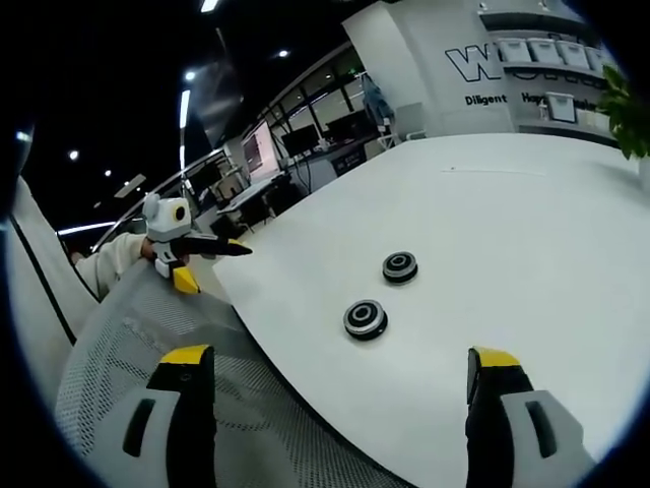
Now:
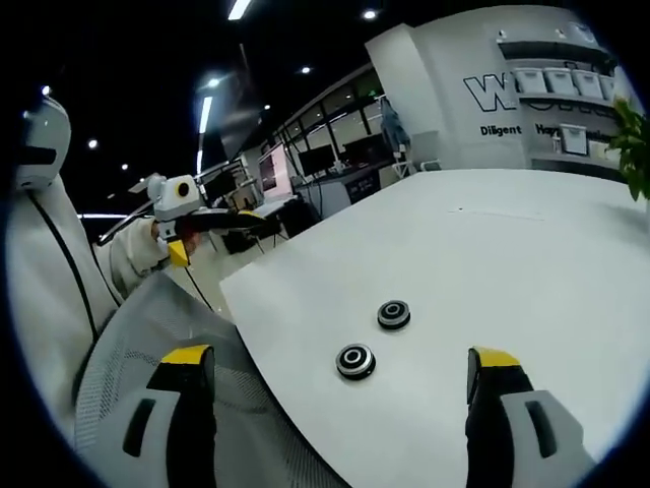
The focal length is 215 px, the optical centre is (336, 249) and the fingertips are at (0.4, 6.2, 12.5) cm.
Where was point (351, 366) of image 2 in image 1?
[360, 324]
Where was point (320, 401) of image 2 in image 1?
[330, 368]
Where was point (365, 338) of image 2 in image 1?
[371, 293]
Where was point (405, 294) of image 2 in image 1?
[409, 246]
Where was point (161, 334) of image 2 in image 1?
[152, 321]
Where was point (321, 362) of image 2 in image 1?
[328, 323]
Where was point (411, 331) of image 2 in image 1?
[419, 284]
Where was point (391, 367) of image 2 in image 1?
[401, 325]
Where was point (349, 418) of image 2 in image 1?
[365, 383]
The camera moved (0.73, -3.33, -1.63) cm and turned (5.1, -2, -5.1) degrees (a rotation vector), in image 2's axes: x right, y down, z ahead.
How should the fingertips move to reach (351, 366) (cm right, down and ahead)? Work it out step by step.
Same point in image 1: (360, 324)
Lens distortion: too large to triangulate
Depth ≈ 20.6 cm
Right of the camera ≈ 1.6 cm
Down from the camera ≈ 12.5 cm
From the fingertips = (right, down, depth) - fingertips = (1.6, 12.5, 20.6) - (0.4, 6.2, 12.5) = (1.2, 6.3, 8.1) cm
Between the fingers? no
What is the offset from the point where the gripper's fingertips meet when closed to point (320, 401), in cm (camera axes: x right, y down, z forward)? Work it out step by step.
Same point in image 1: (330, 368)
Lens distortion: too large to triangulate
Depth ≈ 19.3 cm
Right of the camera ≈ -1.7 cm
Down from the camera ≈ 16.6 cm
From the fingertips = (right, down, depth) - fingertips = (-1.7, 16.6, 19.3) - (0.4, 6.2, 12.5) = (-2.1, 10.4, 6.8) cm
Between the fingers? no
